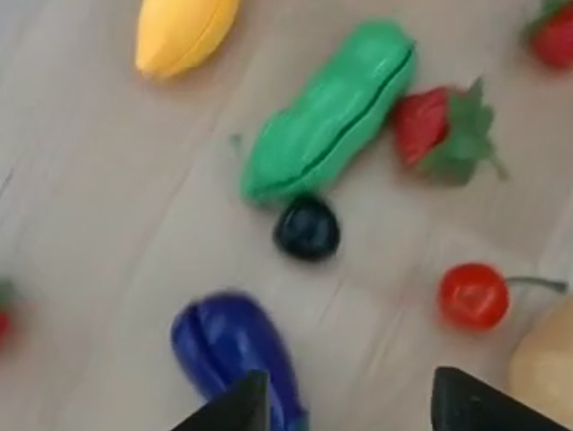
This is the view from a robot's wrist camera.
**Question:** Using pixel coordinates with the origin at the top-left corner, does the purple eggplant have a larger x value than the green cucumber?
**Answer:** no

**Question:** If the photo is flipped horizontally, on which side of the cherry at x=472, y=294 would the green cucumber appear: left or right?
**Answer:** right

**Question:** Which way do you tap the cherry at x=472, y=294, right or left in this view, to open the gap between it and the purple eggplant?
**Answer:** right

